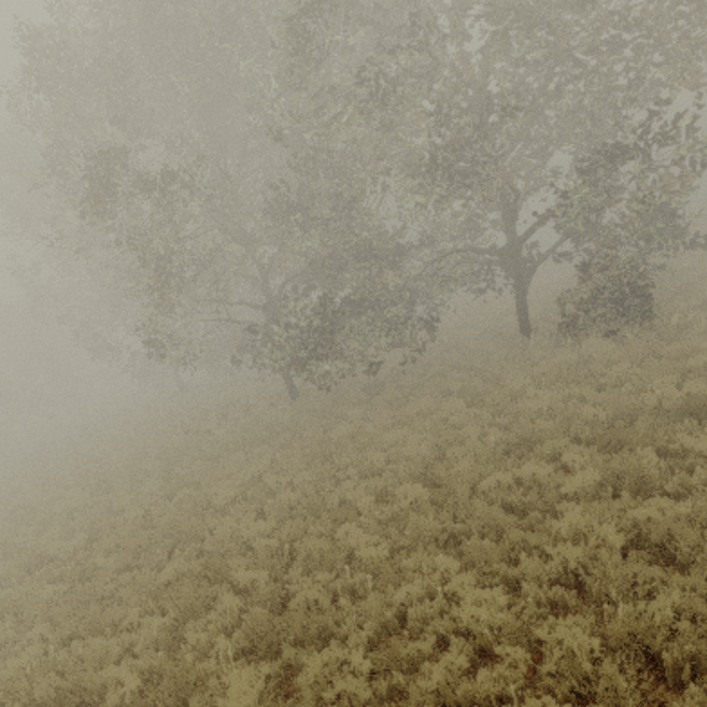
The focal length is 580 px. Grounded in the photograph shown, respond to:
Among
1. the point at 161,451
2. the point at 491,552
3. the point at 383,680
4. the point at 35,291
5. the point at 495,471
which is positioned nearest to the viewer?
the point at 383,680

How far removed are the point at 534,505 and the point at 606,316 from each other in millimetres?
12744

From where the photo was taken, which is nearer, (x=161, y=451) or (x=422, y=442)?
(x=422, y=442)

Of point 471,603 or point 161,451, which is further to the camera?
point 161,451

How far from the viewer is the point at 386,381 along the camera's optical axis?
21.3 m

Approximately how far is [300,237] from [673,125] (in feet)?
32.7

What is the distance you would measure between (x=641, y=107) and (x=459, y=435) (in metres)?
13.7

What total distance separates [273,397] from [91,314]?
18.3 metres

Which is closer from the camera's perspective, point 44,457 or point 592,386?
point 592,386

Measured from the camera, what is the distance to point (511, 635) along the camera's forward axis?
6.04 meters

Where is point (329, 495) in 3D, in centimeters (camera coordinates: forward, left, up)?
(1112, 50, -283)

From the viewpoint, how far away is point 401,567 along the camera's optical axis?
7951mm

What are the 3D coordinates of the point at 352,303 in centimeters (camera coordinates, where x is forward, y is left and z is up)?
(2054, 15, 156)

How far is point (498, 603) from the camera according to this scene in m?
6.41

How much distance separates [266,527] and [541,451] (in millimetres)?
5075

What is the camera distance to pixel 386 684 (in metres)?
5.83

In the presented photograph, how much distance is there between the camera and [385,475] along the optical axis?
12.1 metres

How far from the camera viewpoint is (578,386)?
14617mm

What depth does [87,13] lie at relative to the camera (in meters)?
20.8

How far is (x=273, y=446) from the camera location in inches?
658

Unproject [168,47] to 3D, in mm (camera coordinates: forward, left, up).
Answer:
(18526, 5754, 9132)

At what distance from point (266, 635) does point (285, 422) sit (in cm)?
1119

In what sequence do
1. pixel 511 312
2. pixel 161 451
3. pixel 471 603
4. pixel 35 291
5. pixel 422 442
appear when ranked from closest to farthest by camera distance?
pixel 471 603 < pixel 422 442 < pixel 161 451 < pixel 511 312 < pixel 35 291
